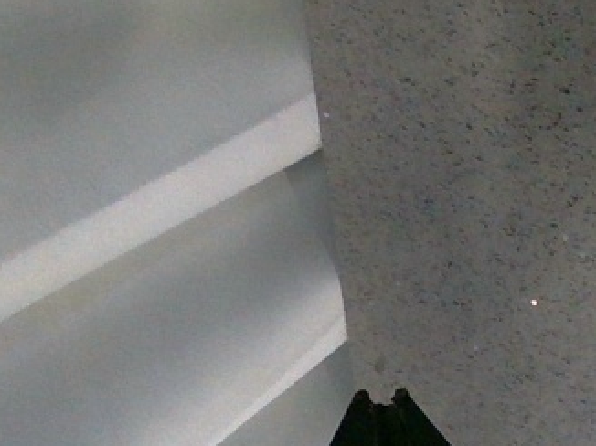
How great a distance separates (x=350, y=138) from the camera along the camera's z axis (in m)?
0.414

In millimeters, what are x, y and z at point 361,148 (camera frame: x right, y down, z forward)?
(35, -41, 412)

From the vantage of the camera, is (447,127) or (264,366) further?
(264,366)

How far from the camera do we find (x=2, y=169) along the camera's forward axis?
298 millimetres

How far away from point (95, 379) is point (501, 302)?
0.211m

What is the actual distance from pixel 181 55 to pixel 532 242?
190 mm

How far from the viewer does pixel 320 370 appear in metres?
0.484

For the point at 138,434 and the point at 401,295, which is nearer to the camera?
the point at 138,434

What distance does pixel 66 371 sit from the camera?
0.341m

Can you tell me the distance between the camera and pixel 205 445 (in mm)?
409

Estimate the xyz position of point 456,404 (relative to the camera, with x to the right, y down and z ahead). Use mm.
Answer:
(97, 112, 442)

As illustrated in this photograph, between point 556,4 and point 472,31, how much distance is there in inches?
1.65

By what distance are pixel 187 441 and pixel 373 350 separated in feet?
0.467

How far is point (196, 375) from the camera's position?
1.314ft

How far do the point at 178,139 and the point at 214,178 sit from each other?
33 millimetres

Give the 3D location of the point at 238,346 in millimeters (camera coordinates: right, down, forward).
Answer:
(-34, 72, 420)

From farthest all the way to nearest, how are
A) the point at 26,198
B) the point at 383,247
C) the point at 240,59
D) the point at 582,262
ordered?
1. the point at 383,247
2. the point at 240,59
3. the point at 582,262
4. the point at 26,198

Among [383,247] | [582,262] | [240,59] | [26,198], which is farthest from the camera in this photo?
[383,247]

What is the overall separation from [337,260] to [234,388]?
0.106 m

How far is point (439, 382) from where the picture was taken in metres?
0.445

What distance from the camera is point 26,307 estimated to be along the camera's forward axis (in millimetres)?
314

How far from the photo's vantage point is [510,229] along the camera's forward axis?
1.178 feet
